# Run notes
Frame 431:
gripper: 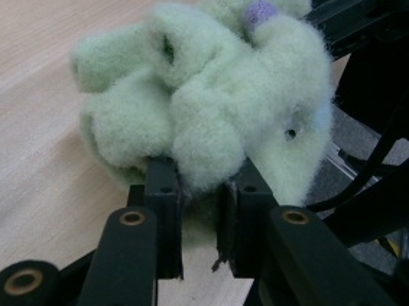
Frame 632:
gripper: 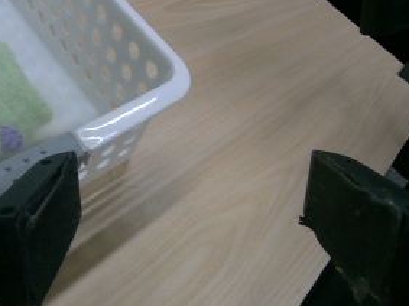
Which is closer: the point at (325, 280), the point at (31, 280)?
The point at (31, 280) is the nearer one.

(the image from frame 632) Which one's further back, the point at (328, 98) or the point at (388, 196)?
The point at (328, 98) is further.

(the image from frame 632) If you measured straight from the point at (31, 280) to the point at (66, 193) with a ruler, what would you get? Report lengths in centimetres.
Straight line: 2.5 cm.

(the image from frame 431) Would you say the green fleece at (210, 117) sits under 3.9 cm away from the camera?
No

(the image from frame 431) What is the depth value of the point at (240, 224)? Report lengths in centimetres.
About 7.3 cm from the camera.

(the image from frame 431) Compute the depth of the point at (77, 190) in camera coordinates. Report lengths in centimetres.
Its depth is about 12.5 cm.

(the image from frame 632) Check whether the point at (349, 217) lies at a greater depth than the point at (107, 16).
No

